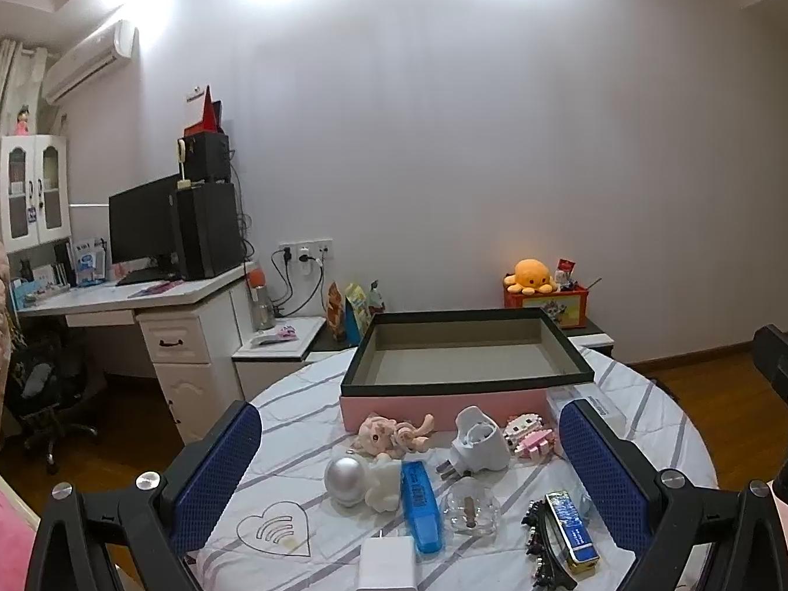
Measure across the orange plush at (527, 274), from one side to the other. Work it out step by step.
Actual size ≈ 14.2 cm
Edge pixels: (526, 259), (530, 295)
Size in pixels = sqrt((530 - 526)^2 + (295 - 259)^2) = 36 px
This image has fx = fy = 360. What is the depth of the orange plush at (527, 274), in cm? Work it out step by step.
Distance from the camera = focal length * actual size / size in pixels = 360 * 14.2 / 36 = 142.0 cm
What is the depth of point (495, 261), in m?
1.526
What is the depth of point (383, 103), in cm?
135.1
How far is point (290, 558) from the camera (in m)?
0.213
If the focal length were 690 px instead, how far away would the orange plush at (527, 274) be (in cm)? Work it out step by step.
Distance from the camera = focal length * actual size / size in pixels = 690 * 14.2 / 36 = 272.2 cm
